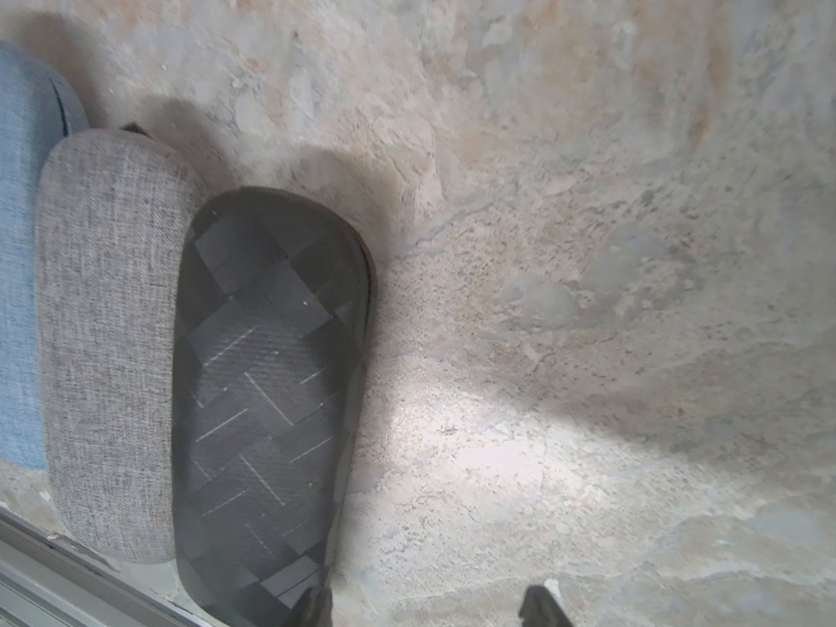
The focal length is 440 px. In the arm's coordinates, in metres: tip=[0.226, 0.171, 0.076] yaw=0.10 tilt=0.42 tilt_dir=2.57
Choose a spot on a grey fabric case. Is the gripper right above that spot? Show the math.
Grey fabric case: pixel (120, 198)
Going straight down, the gripper lands at: (486, 468)
Gap right in the picture ≈ -0.116 m
Gap up in the picture ≈ 0.085 m
Picture right, in the arm's axes = (cos(yaw), sin(yaw)) = (cos(0.10), sin(0.10)) = (0.995, 0.100)
Picture up, in the arm's axes = (-sin(yaw), cos(yaw)) = (-0.100, 0.995)
Move = gap right · picture right + gap up · picture up = -0.116 · (0.995, 0.100) + 0.085 · (-0.100, 0.995) = (-0.124, 0.073) m
New position = tip + move = (0.226, 0.171) + (-0.124, 0.073) = (0.102, 0.244) m
Length of the move = √((-0.124)² + 0.073²) = 0.144 m
Lined up (within 0.02 m)? 0.144 ≥ 0.02, so no
